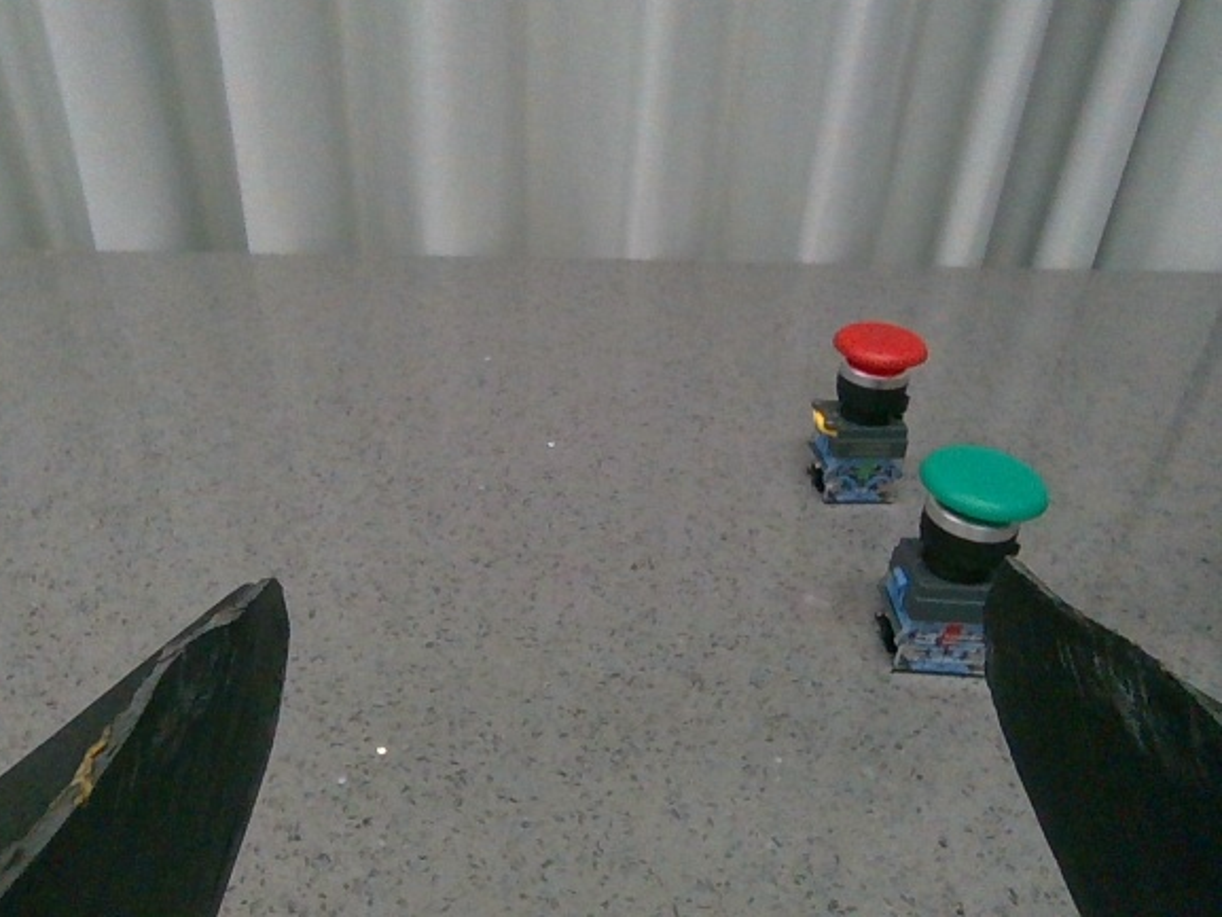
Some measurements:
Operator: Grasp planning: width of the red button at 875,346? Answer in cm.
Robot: 3.5 cm
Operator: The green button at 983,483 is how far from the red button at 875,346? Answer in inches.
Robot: 4.1 in
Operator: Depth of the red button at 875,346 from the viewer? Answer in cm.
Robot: 35.5 cm
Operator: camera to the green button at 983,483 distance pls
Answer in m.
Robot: 0.263 m
